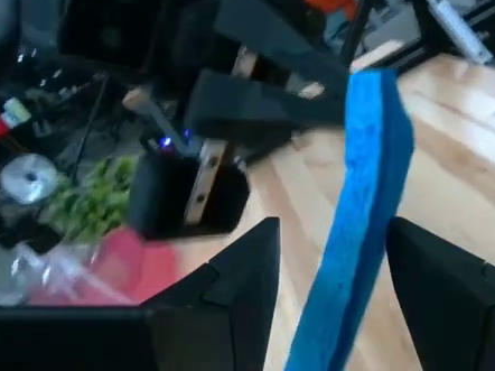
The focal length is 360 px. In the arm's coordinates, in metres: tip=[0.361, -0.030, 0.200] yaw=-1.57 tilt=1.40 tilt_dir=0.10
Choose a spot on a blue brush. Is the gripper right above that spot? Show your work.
Blue brush: pixel (379, 126)
Spot straight below the gripper: below the picture
Gap right in the picture ≈ 0.025 m
Gap up in the picture ≈ 0.004 m
Picture right, in the arm's axes = (cos(yaw), sin(yaw)) = (cos(-1.57), sin(-1.57)) = (0.001, -1.000)
Picture up, in the arm's axes = (-sin(yaw), cos(yaw)) = (1.000, 0.001)
Move = gap right · picture right + gap up · picture up = 0.025 · (0.001, -1.000) + 0.004 · (1.000, 0.001) = (0.004, -0.025) m
Goal = tip + move = (0.361, -0.030) + (0.004, -0.025) = (0.365, -0.055) m
Length of the move = √(0.004² + (-0.025)²) = 0.025 m
Lined up (within 0.02 m)? 0.025 ≥ 0.02, so no
